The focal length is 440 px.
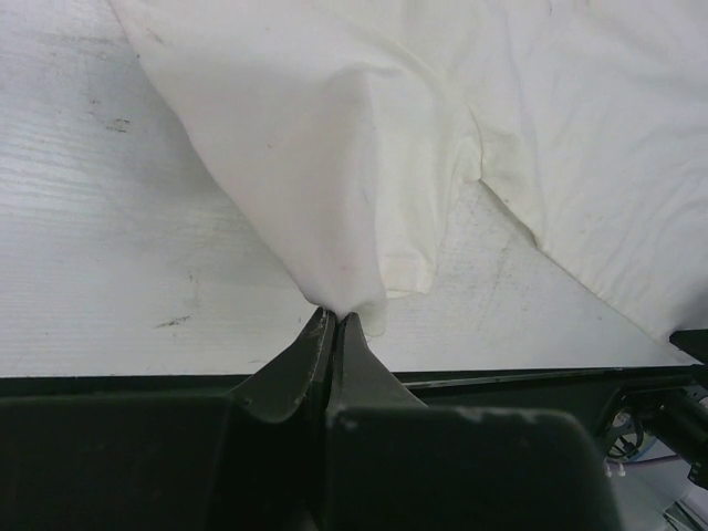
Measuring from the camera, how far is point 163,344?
24.5 centimetres

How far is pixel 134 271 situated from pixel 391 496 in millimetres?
223

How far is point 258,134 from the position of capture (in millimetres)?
207

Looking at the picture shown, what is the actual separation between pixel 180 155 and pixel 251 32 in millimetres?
64

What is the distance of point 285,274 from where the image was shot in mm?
255

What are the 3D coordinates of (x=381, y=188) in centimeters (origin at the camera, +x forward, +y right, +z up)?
(24.7, 1.7, 4.6)

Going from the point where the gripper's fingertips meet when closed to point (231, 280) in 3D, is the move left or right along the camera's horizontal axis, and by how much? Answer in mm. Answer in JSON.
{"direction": "left", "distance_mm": 62}

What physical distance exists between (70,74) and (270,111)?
8.2cm

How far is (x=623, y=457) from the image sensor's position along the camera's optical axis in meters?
0.547

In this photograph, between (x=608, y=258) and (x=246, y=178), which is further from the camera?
(x=608, y=258)

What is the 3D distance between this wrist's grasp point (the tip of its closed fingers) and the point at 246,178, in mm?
95

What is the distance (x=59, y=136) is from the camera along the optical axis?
0.183 m

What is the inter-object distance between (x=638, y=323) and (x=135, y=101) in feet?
1.512

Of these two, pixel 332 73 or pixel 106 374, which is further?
pixel 106 374

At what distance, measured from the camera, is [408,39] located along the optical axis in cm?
21.7

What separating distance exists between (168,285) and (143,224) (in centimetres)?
3.7

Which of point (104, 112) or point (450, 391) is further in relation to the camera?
point (450, 391)

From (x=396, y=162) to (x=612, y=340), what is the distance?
0.316m

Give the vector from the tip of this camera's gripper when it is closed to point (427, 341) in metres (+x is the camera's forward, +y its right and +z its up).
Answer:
(0.174, 0.061, -0.035)

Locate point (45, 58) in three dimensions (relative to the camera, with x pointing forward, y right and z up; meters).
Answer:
(0.169, -0.121, 0.084)

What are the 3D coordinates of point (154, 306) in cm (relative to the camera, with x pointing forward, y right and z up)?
(23.3, -10.6, -2.0)

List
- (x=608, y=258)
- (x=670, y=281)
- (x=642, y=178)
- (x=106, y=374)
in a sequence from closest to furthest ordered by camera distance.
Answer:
(x=106, y=374) → (x=642, y=178) → (x=608, y=258) → (x=670, y=281)

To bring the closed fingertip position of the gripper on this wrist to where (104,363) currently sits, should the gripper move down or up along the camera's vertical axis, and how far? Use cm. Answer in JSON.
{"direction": "down", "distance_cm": 3.4}

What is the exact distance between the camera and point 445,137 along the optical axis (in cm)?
24.9

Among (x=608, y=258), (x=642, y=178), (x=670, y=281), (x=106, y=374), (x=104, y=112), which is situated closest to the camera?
(x=104, y=112)

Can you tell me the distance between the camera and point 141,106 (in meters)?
0.189

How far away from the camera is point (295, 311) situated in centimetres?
26.9
